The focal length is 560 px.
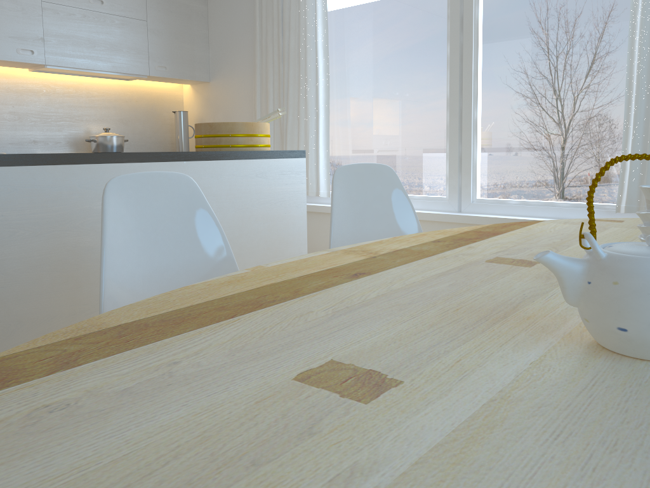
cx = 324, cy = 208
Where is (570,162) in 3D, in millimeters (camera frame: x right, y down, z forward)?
(1364, -256, 3124)

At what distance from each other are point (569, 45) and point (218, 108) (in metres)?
2.86

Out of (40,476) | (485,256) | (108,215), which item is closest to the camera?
(40,476)

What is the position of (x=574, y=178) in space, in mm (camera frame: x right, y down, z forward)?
(1382, -168, 3117)

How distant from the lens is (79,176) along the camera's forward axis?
1966 mm

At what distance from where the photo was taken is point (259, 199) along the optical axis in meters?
2.64

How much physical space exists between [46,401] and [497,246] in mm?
989

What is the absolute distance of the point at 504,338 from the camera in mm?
650

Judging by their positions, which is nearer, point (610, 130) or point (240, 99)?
point (610, 130)

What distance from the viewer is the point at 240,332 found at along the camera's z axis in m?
0.69

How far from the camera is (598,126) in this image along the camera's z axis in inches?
119

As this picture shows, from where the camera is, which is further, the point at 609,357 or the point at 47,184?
the point at 47,184

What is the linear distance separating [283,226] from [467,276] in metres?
1.86

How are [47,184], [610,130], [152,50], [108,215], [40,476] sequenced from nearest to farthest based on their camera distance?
[40,476] → [108,215] → [47,184] → [610,130] → [152,50]

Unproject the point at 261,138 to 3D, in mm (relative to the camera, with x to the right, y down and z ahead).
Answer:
(-312, -340, 2746)

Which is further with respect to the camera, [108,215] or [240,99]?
[240,99]

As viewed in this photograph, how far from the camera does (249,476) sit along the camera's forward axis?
38 centimetres

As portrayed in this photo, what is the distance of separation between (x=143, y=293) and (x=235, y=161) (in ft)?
4.14

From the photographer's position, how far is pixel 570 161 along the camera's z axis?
10.2ft

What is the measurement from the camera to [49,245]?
1897 millimetres

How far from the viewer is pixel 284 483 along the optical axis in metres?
0.37

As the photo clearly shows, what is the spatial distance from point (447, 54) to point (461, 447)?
11.1 ft

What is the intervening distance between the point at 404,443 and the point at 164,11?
4618 millimetres
